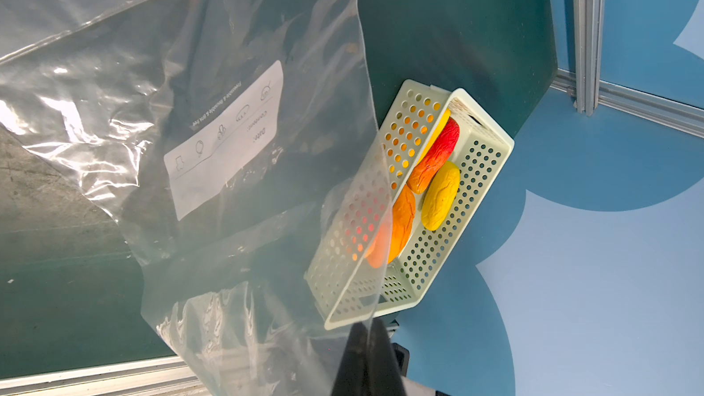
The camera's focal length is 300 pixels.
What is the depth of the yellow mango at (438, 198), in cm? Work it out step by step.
Actual size: about 11.7 cm
Edges: (426, 228), (454, 163)
Size in pixels = sqrt((454 - 426)^2 + (228 - 163)^2) = 71 px
Depth = focal length * actual size / size in pixels = 300 * 11.7 / 71 = 49.4 cm
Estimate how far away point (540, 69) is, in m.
0.623
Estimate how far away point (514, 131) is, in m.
0.686
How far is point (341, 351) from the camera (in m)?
0.198
